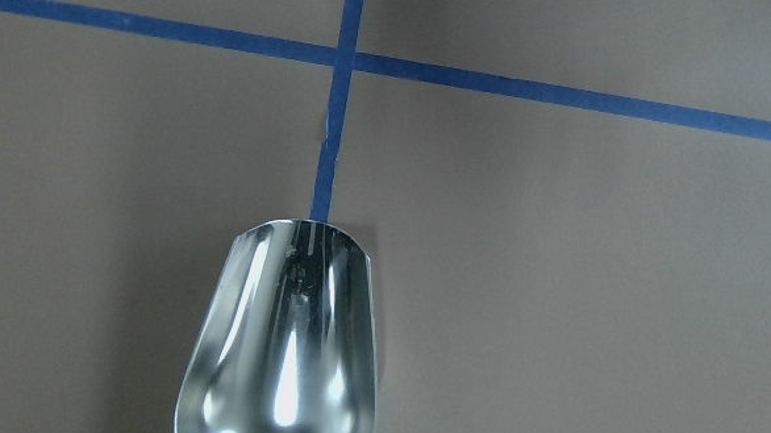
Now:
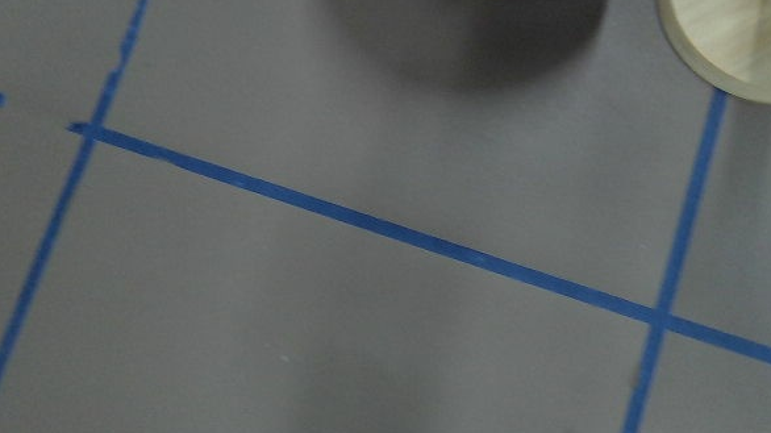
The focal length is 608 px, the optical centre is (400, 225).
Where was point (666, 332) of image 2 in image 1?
[353, 73]
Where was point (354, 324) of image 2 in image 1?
out of view
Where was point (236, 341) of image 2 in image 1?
out of view
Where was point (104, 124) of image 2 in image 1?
out of view
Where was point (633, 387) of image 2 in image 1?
[322, 141]
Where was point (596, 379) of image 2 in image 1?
[280, 139]
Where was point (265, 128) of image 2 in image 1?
out of view
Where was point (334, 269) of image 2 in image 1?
out of view
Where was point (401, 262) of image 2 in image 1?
[34, 40]
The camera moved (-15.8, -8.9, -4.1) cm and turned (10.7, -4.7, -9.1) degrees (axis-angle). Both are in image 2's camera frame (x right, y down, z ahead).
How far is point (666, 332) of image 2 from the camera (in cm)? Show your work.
In image 1: (353, 73)
Lens distortion: small
Without the rotation = (353, 73) rotated by (-10.7, 4.7, 9.1) degrees = (419, 188)
Shift in x = 419 - 666 = -247 px
Pixels from centre = 419 - 400 = 19 px
Depth = (focal length * move right - pixels from centre * move ahead) / shift = (608 * (-15.8) - 19 * (-4.1)) / (-247) = (-9606.4 - (-77.9)) / (-247) = -9528.5 / (-247) = 38.6 cm
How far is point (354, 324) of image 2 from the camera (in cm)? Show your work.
In image 1: out of view, so can't triangulate
Depth: about 39.6 cm
